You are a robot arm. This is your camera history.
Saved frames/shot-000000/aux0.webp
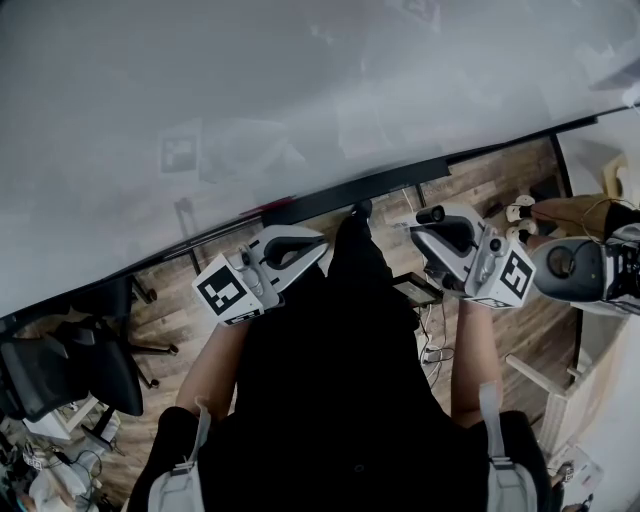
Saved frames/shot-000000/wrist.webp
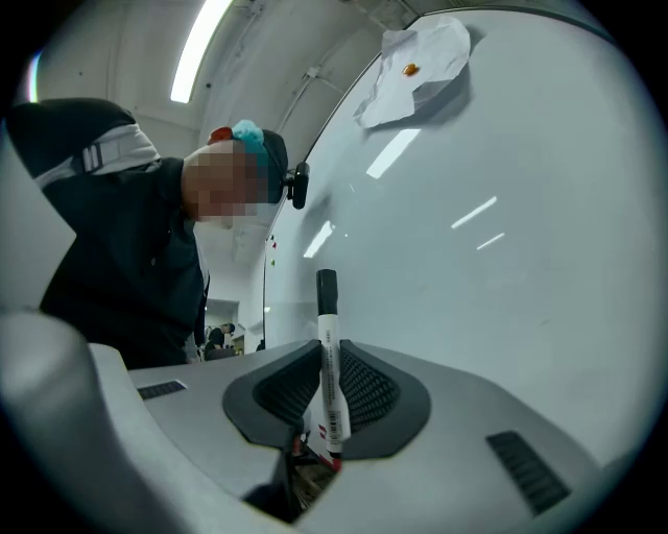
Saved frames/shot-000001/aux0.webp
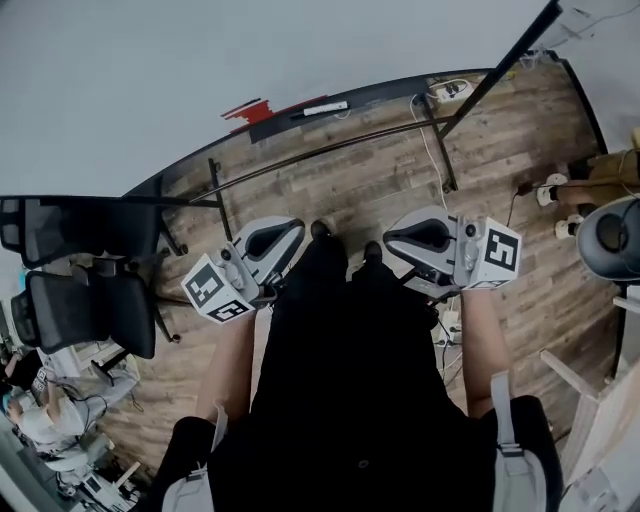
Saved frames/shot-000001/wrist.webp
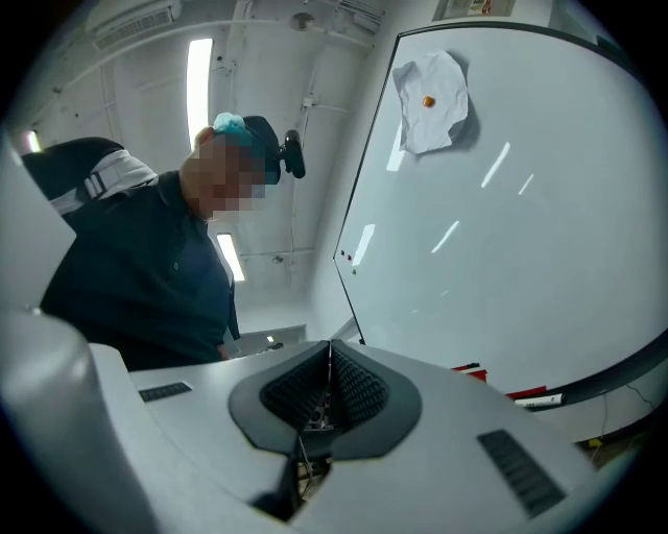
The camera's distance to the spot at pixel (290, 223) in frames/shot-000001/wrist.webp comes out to two thousand four hundred seventy-eight millimetres.
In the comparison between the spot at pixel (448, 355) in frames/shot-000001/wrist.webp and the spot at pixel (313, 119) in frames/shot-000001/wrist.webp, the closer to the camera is the spot at pixel (448, 355) in frames/shot-000001/wrist.webp.
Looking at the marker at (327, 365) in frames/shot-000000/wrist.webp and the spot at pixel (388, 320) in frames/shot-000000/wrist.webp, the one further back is the spot at pixel (388, 320) in frames/shot-000000/wrist.webp.
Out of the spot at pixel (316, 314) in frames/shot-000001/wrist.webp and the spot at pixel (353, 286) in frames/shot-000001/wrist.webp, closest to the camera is the spot at pixel (353, 286) in frames/shot-000001/wrist.webp.
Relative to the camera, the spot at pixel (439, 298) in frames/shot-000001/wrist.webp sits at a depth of three hundred sixty-seven millimetres.
